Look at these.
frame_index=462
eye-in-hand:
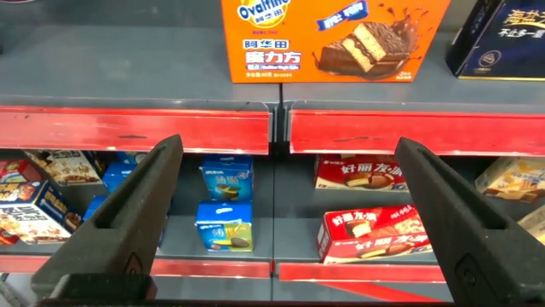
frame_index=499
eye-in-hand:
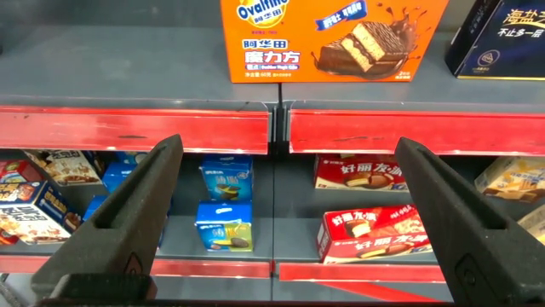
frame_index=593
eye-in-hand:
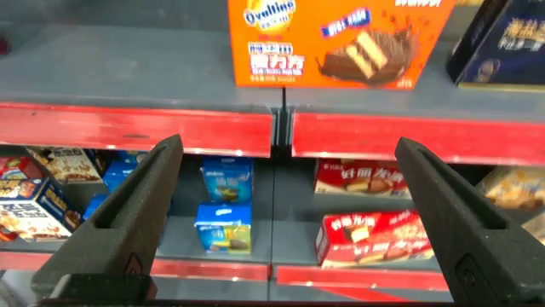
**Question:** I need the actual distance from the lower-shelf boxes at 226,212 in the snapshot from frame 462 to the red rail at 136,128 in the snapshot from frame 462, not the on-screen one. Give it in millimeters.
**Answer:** 250

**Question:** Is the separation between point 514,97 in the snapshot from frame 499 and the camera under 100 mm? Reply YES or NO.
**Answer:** NO.

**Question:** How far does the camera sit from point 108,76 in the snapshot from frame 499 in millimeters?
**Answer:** 276

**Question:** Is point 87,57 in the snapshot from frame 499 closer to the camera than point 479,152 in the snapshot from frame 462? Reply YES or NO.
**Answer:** NO.

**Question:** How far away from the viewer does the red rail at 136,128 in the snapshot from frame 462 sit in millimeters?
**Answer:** 254

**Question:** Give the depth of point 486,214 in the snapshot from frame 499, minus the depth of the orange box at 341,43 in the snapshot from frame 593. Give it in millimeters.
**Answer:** -155

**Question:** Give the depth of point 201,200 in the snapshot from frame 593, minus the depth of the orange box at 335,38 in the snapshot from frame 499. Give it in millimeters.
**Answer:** 376

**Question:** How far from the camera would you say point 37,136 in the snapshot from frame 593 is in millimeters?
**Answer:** 265

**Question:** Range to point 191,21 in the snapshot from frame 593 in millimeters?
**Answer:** 348

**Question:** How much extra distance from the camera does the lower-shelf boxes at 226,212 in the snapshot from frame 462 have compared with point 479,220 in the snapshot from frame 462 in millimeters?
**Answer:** 385

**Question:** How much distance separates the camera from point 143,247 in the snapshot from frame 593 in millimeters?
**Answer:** 84

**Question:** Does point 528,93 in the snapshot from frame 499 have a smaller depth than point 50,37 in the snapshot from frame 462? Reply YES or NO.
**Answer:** YES.

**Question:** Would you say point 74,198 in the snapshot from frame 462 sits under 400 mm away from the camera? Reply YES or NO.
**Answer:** NO.

